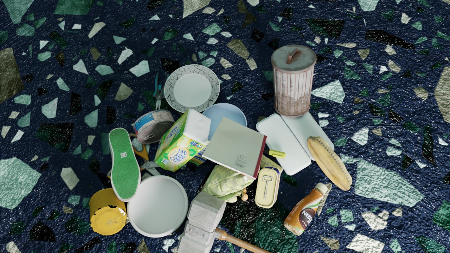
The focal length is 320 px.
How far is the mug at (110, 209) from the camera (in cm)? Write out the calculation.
Opposite edges: (108, 188), (108, 235)
Physical span across the line of sight ≈ 13.5 cm
Span in the image = 235 - 188 = 47 px
Distance = focal length · physical span / span in the image = 320 · 13.5 / 47 = 91.9 cm
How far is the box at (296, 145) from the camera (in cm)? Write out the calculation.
Opposite edges: (273, 113), (307, 166)
Physical span across the line of sight ≈ 20.4 cm
Span in the image = √((307 - 273)² + (166 - 113)²) = 63 px
Distance = focal length · physical span / span in the image = 320 · 20.4 / 63 = 103.6 cm
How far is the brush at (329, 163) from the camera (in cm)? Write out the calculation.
Opposite edges: (309, 136), (349, 189)
Physical span across the line of sight ≈ 20.0 cm
Span in the image = √((349 - 309)² + (189 - 136)²) = 66 px
Distance = focal length · physical span / span in the image = 320 · 20.0 / 66 = 97.0 cm
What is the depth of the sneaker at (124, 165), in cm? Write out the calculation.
Opposite edges: (122, 127), (126, 202)
Physical span across the line of sight ≈ 22.5 cm
Span in the image = √((126 - 122)² + (202 - 127)²) = 75 px
Distance = focal length · physical span / span in the image = 320 · 22.5 / 75 = 96.0 cm
